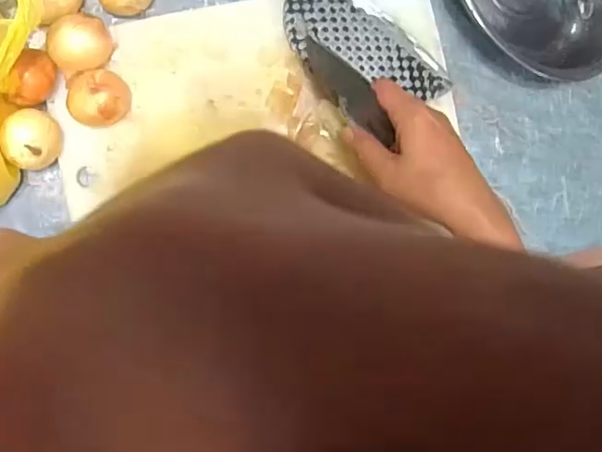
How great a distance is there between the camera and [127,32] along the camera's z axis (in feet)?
1.466

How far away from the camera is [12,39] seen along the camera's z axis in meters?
0.327

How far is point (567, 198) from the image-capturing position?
542 millimetres

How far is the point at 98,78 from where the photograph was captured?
40.6 cm

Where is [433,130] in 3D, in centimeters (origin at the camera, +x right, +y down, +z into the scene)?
(9.1, -6.4, 37.3)

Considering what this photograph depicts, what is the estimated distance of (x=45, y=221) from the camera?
461mm

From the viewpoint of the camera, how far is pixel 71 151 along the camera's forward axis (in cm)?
44.8

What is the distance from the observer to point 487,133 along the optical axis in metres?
0.520

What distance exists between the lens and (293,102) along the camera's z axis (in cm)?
46.5

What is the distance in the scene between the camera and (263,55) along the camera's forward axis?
468 mm

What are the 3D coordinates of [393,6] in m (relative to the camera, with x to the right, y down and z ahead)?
(0.091, -0.194, 0.478)

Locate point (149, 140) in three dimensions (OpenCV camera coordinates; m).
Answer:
(-0.121, -0.071, 0.451)

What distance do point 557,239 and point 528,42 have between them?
19.4 cm
